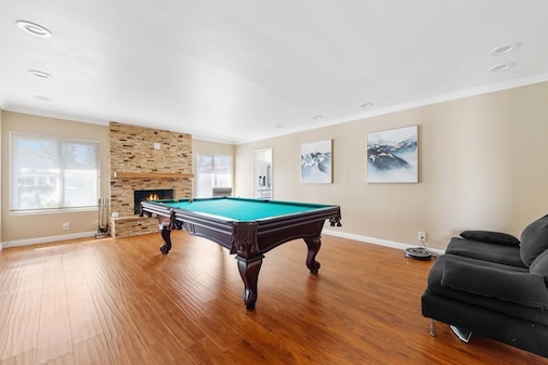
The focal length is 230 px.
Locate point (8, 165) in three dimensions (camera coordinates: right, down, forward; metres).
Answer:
(-4.67, -0.31, 4.74)

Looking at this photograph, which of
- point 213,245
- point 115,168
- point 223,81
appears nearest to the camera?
point 223,81

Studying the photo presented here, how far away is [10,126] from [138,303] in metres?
4.68

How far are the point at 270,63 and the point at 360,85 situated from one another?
134 cm

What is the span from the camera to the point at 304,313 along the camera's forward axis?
2099mm

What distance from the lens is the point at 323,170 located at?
5.11 meters

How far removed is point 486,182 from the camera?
296 cm

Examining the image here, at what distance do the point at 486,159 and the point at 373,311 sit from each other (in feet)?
8.95

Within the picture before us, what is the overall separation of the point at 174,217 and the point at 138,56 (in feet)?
6.03

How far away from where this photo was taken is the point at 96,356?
1.75m

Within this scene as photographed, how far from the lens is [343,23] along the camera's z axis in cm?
191

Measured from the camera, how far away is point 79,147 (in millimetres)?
5467

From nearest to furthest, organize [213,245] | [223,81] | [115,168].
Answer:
[223,81] → [213,245] → [115,168]

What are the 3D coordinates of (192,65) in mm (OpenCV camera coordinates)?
(-908, -1350, 2805)

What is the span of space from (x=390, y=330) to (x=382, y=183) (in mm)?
2813

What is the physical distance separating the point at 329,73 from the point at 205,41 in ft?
4.76

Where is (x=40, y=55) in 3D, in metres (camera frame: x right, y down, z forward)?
(-2.44, -1.35, 2.78)

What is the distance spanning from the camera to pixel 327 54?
7.94ft

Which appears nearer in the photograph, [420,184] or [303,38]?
[303,38]

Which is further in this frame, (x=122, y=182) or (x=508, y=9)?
(x=122, y=182)

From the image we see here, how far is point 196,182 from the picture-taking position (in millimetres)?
7160

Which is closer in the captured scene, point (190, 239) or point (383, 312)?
point (383, 312)

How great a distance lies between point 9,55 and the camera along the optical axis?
2.82 metres
